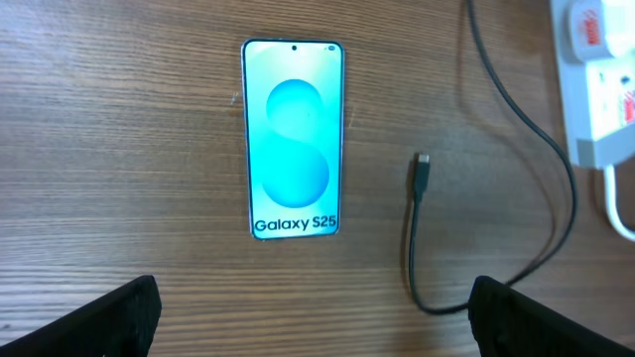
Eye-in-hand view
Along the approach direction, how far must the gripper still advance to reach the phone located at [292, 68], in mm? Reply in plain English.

Moving straight along its axis, the tool tip reaches the level of the phone located at [292, 68] after 162 mm.

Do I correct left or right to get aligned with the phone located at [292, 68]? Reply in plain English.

The lateral correction needed for the phone located at [292, 68] is to the left.

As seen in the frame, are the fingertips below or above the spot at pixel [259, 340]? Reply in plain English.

In the frame, the fingertips are above the spot at pixel [259, 340].

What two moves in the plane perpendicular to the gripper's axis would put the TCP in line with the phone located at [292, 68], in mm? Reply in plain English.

The alignment correction needed for the phone located at [292, 68] in gripper coordinates is 17 mm to the left and 43 mm up.

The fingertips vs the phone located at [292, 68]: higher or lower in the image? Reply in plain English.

The fingertips are lower in the image.

